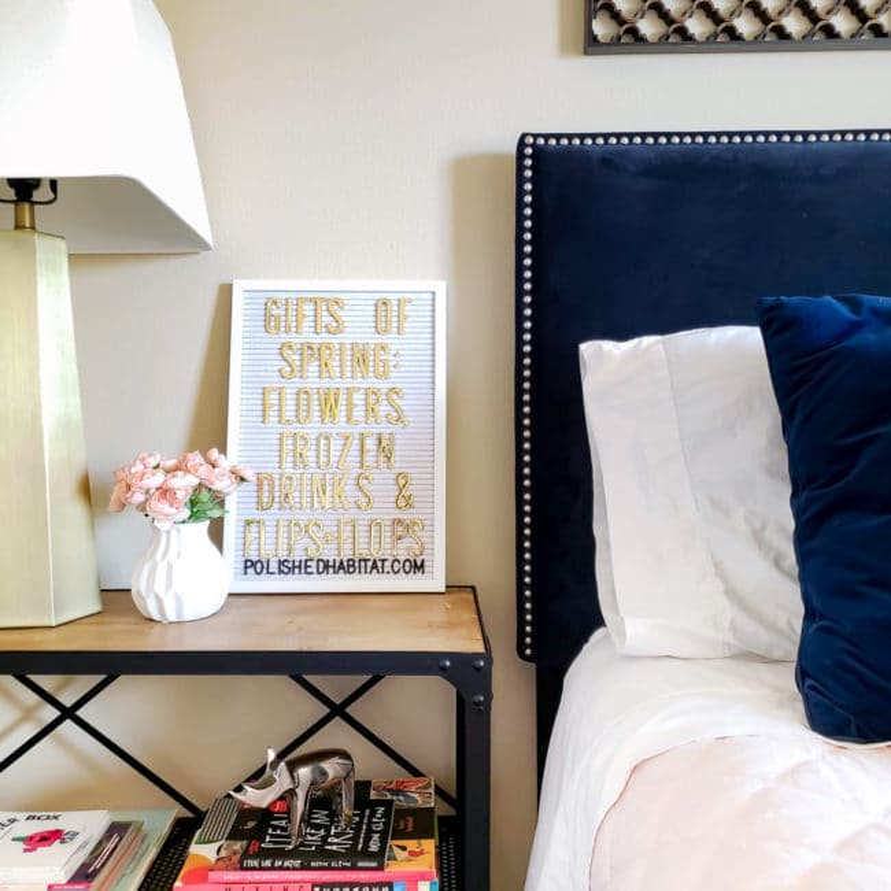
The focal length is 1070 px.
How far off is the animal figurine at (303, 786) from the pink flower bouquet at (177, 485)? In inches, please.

15.4 in

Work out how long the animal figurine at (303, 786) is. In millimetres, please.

150 mm

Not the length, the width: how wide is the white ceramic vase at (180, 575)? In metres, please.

0.116 m

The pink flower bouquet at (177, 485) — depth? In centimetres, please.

130.3 cm

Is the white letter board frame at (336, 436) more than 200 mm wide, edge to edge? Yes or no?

Yes

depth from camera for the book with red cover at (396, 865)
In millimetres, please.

1244 mm

